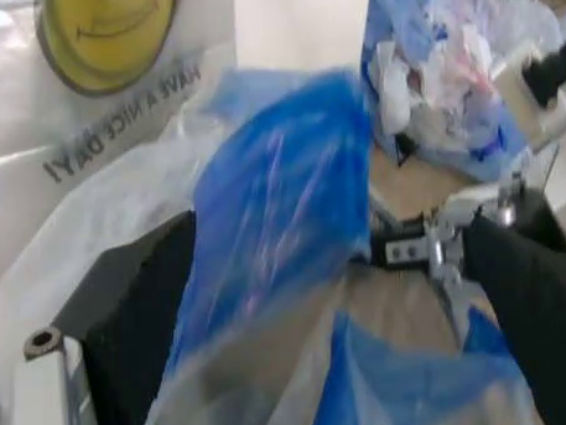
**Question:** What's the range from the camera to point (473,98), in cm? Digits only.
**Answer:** 87.6

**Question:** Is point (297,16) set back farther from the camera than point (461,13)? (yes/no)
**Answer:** no

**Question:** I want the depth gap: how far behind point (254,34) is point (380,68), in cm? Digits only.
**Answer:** 35.5

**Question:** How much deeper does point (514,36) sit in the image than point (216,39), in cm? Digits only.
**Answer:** 47.0

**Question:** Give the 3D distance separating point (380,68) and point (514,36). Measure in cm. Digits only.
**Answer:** 35.4

